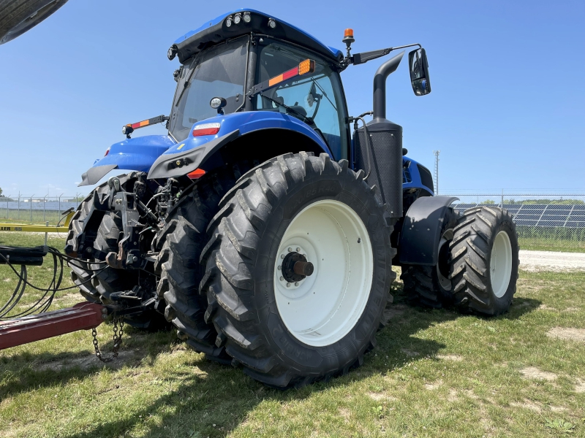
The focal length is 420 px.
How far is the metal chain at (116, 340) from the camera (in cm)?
316.6
